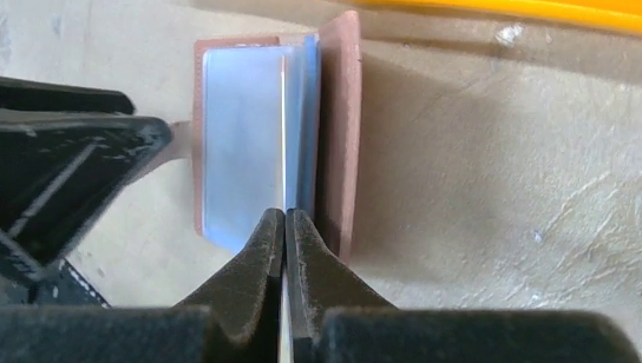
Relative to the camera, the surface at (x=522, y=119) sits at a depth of 16.7 centimeters.
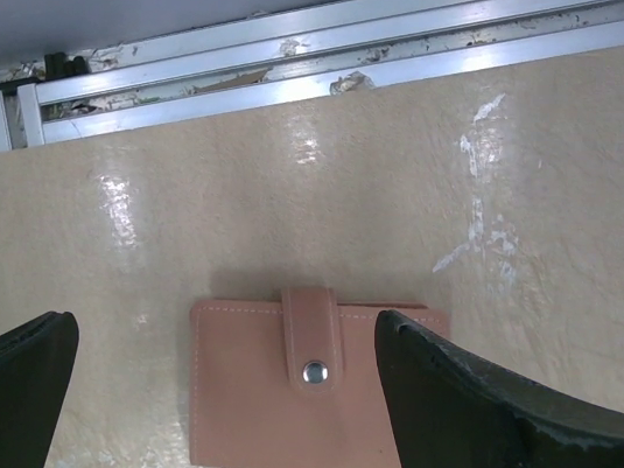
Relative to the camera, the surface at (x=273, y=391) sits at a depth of 20.6 centimeters.
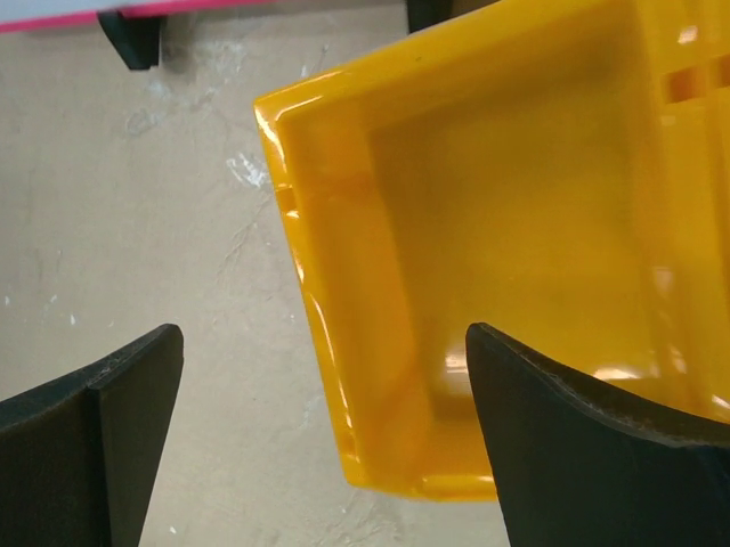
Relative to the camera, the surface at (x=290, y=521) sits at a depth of 29.6 centimeters.
